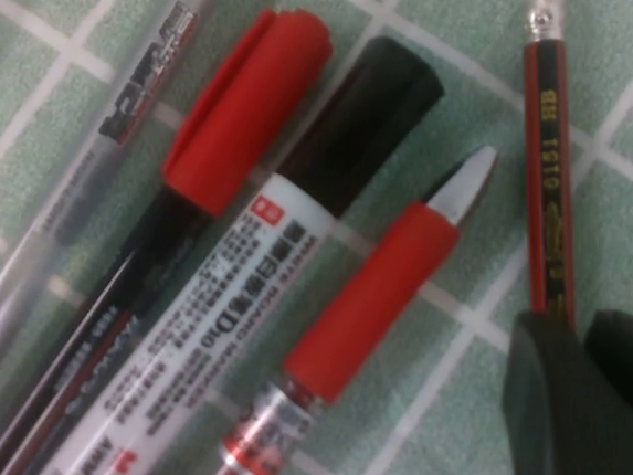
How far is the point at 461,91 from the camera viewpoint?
0.139 meters

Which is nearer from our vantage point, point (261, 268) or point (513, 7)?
point (261, 268)

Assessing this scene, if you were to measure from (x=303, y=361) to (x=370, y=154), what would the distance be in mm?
40

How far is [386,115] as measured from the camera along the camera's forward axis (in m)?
0.123

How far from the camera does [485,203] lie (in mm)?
135

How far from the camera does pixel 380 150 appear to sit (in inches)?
4.89

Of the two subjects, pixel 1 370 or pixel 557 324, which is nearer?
pixel 557 324

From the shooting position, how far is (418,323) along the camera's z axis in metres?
0.133

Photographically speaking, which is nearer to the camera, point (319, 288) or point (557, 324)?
point (557, 324)

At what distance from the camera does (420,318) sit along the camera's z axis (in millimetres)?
133

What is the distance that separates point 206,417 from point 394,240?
51 mm

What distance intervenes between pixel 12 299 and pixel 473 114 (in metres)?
0.099

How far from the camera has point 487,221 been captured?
0.443 feet

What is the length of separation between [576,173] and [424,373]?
1.99 inches

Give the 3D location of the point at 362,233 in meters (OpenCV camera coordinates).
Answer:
(0.009, -0.001, 0.134)

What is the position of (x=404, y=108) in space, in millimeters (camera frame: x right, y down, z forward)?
(16, -24, 124)

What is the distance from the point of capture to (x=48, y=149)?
5.56 inches
